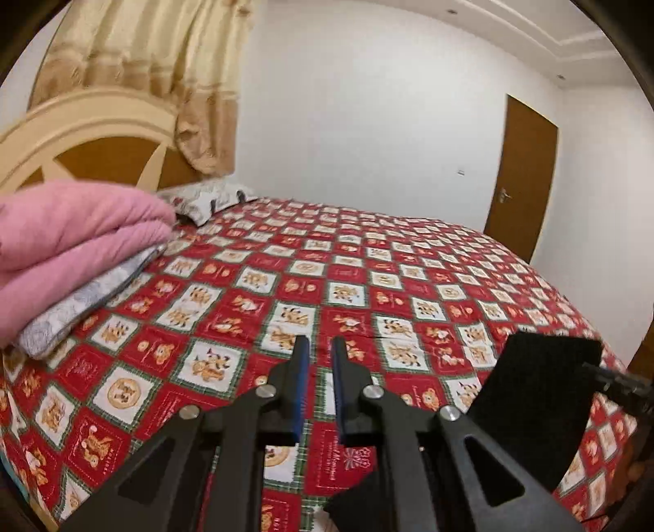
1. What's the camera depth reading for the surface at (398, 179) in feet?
6 feet
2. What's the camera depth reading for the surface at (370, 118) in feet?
6 feet
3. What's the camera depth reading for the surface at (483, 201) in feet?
7 feet
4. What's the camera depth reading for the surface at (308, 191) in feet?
7 feet
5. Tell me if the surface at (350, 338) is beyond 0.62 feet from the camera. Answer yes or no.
Yes
